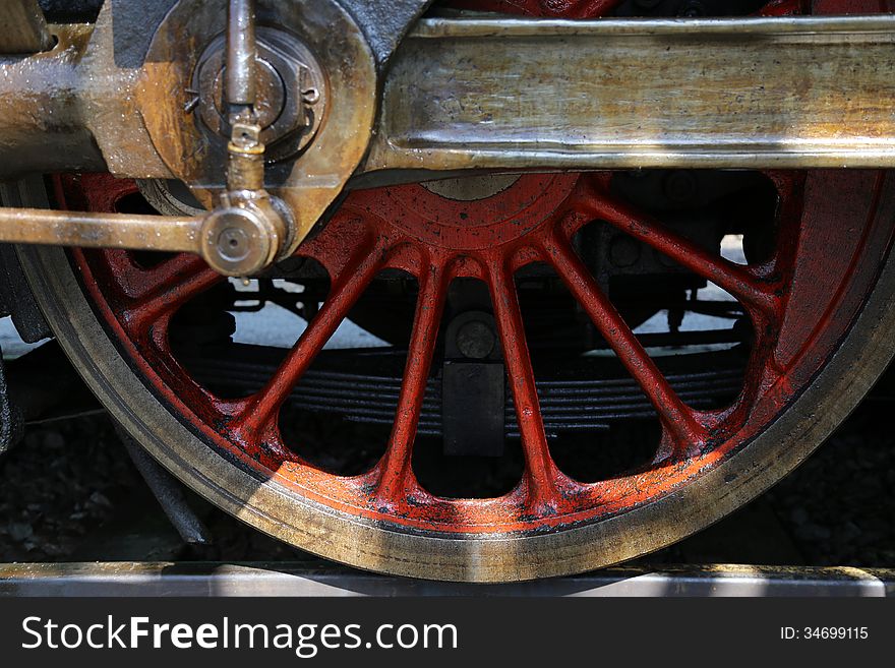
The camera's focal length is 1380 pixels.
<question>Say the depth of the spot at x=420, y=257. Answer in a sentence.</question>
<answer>That's 7.7 feet.</answer>
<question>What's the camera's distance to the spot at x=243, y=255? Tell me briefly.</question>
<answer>5.9 feet from the camera.</answer>
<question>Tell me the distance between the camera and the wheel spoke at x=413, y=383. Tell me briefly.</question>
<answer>7.5 feet or so.</answer>
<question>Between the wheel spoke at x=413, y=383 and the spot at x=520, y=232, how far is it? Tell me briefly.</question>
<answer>Roughly 1.0 feet in a straight line.</answer>
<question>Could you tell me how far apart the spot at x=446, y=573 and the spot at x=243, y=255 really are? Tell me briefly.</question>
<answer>~2.3 feet</answer>
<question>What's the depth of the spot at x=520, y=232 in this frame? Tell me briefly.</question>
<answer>7.6 feet, roughly.</answer>
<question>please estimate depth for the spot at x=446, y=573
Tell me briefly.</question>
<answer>About 7.3 feet from the camera.</answer>
